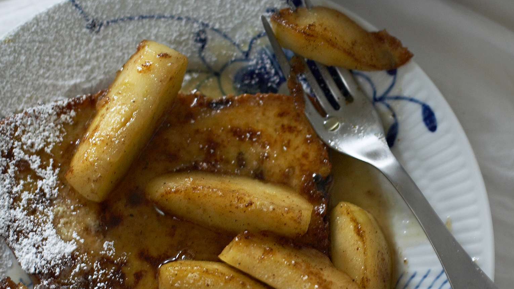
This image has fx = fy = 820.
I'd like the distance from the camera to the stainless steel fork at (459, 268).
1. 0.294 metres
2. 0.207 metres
1. 0.294 metres
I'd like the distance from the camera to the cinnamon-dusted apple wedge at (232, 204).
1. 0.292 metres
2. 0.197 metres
1. 0.292 metres
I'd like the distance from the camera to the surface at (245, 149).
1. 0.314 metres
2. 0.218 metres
1. 0.314 metres
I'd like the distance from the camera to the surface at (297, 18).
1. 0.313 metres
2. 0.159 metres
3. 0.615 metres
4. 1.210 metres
1. 0.313 metres
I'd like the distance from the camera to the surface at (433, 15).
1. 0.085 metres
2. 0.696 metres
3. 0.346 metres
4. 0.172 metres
3. 0.346 metres
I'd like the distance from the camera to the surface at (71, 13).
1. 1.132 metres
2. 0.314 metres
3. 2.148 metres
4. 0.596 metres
2. 0.314 metres
